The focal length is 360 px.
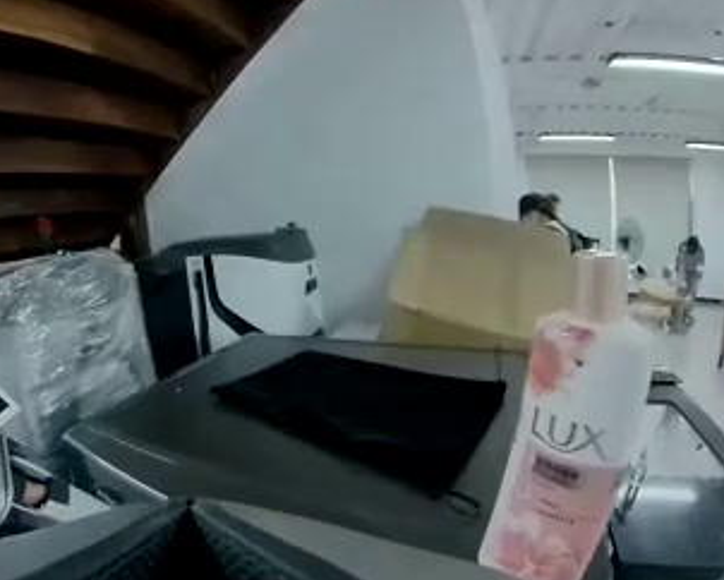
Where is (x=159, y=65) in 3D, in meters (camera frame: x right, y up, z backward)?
(-0.699, 0.909, -1.154)

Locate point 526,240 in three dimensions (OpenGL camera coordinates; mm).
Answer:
(513, 151, -1200)

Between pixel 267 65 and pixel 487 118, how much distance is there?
3.082 ft

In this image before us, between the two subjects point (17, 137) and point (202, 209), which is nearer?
point (17, 137)

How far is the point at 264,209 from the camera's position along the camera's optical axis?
1.654 m

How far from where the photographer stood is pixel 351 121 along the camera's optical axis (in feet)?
4.983

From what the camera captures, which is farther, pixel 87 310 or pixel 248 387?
pixel 87 310

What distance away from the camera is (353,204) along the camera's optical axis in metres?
1.598

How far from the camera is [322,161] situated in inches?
61.90

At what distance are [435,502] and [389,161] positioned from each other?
1.421 metres

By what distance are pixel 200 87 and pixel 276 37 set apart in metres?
0.410

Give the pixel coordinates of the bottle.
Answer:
[562,444]

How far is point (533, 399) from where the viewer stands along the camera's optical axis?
21.0cm

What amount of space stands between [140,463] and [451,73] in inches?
65.05

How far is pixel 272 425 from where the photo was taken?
436 millimetres

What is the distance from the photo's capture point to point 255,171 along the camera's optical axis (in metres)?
1.620

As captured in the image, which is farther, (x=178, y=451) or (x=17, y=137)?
(x=17, y=137)

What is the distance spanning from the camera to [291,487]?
12.64 inches
